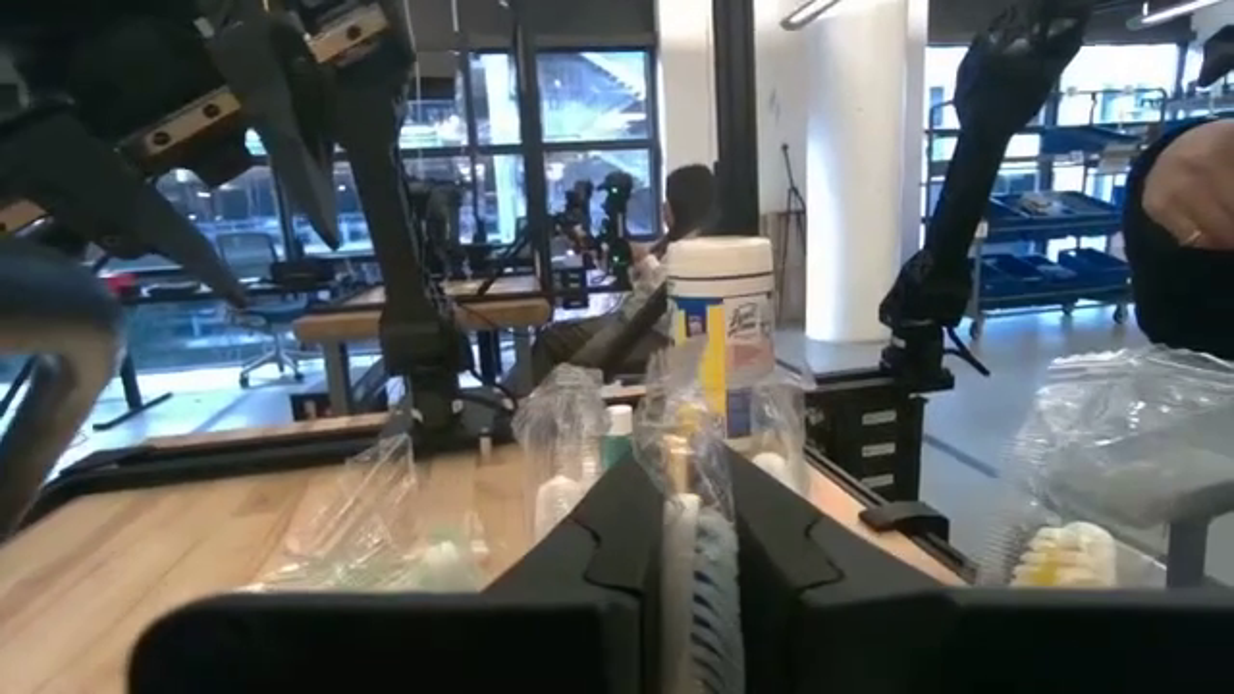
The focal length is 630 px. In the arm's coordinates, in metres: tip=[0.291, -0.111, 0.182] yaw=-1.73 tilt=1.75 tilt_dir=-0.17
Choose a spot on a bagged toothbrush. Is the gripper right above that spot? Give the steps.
Bagged toothbrush: at (1121, 459)
Going straight down, the gripper lands: below the image
Offset right in the image ≈ 0.071 m
Offset up in the image ≈ -0.008 m (measured in the arm's xy plane; from this camera angle, the point appears above the landing spot)
Image right, in the arm's axes = (cos(yaw), sin(yaw)) = (cos(-1.73), sin(-1.73)) = (-0.159, -0.987)
Image up, in the arm's axes = (-sin(yaw), cos(yaw)) = (0.987, -0.159)
Move = offset right × image right + offset up × image up = 0.071 × (-0.159, -0.987) + (-0.008) × (0.987, -0.159) = (-0.019, -0.069) m
Goal = tip + move = (0.291, -0.111) + (-0.019, -0.069) = (0.272, -0.180) m
Length of the move = √((-0.019)² + (-0.069)²) = 0.072 m
Lined up (within 0.02 m)? 0.072 ≥ 0.02, so no
